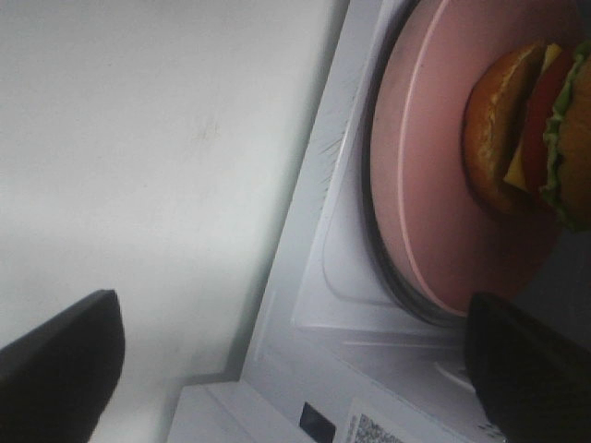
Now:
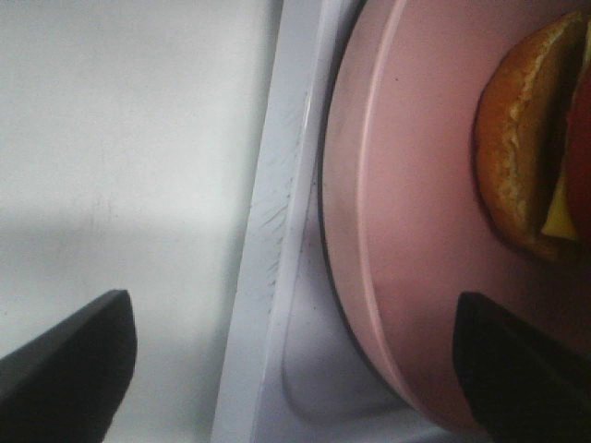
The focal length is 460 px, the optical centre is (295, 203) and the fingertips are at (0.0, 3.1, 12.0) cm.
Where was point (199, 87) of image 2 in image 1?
[281, 52]
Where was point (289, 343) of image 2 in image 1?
[329, 233]
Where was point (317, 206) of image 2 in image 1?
[359, 145]
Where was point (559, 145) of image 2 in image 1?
[521, 123]
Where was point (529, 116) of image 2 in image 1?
[503, 103]
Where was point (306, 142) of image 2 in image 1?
[359, 99]
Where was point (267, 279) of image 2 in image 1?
[321, 187]
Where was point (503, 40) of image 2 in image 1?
[491, 53]
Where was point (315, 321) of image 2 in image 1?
[346, 225]
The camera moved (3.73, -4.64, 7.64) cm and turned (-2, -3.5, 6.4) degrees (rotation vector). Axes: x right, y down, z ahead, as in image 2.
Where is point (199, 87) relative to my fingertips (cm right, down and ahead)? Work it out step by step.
Match in image 1: (281, 52)
Lens distortion: small
Without the rotation = (281, 52) rotated by (2, 3.5, -6.4) degrees = (291, 35)
Disparity in x = 291 − 199 = 92 px
Pixels from centre = 291 − 295 = -4 px
Depth = (focal length × move right − pixels from centre × move ahead) ÷ disparity = (460 × 3.73 − (-4) × 7.64) ÷ 92 = (1715.8 − (-30.56)) ÷ 92 = 1746.36 ÷ 92 = 19.0 cm
Right of the camera = (x − centre x) × depth ÷ focal length = (199 − 295) × 19.0 ÷ 460 = -4.0 cm
Down from the camera = (y − centre y) × depth ÷ focal length = (87 − 203) × 19.0 ÷ 460 = -4.8 cm
From the fingertips = (right, down, depth) − fingertips = (-4.0, -4.8, 19.0) − (0.0, 3.1, 12.0) = (-4.0, -7.9, 7.0) cm
Would the fingertips close on that exact spot? no
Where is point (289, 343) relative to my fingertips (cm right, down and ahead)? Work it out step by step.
Match in image 1: (329, 233)
Lens distortion: small
Without the rotation = (329, 233) rotated by (2, 3.5, -6.4) degrees = (360, 212)
Disparity in y = 212 − 343 = -131 px
Pixels from centre = 212 − 203 = 9 px
Depth = (focal length × move down − pixels from centre × move ahead) ÷ disparity = (460 × (-4.64) − 9 × 7.64) ÷ (-131) = (-2134.4 − 68.76) ÷ (-131) = -2203.16 ÷ (-131) = 16.8 cm
Right of the camera = (x − centre x) × depth ÷ focal length = (289 − 295) × 16.8 ÷ 460 = -0.2 cm
Down from the camera = (y − centre y) × depth ÷ focal length = (343 − 203) × 16.8 ÷ 460 = 5.1 cm
From the fingertips = (right, down, depth) − fingertips = (-0.2, 5.1, 16.8) − (0.0, 3.1, 12.0) = (-0.2, 2.0, 4.8) cm
Would the fingertips close on that exact spot? no
